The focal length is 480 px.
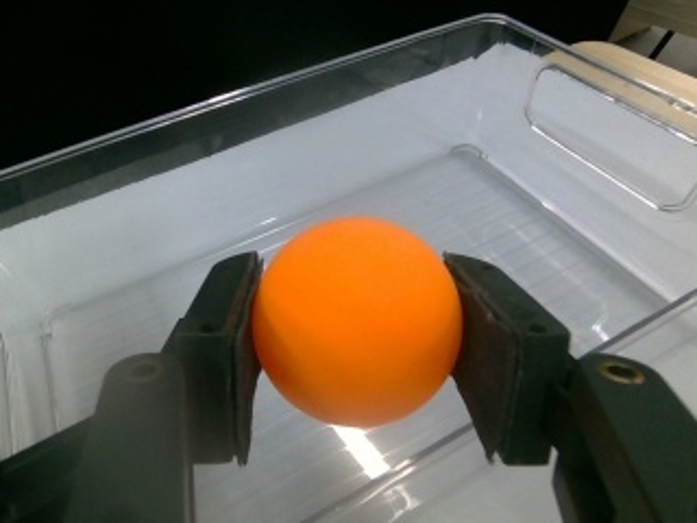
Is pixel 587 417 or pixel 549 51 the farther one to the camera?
pixel 549 51

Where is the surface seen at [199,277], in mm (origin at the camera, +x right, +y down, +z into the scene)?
(-74, 8, 228)

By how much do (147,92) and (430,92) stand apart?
1.570 ft

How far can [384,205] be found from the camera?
259 millimetres

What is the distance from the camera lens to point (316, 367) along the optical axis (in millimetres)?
78

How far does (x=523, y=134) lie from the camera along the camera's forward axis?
250 mm

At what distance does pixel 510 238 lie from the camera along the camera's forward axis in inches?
9.47

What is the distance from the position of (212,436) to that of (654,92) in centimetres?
19.6

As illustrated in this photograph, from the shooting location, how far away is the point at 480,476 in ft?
0.56

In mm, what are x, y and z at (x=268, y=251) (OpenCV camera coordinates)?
(-41, -5, 242)

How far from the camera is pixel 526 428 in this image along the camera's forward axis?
0.247 ft

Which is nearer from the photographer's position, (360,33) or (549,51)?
(549,51)

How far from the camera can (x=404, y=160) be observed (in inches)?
10.73

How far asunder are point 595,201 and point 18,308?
0.26 metres

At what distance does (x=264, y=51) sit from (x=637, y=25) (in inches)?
64.76

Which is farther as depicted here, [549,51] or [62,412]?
[549,51]

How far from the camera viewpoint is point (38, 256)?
190 mm
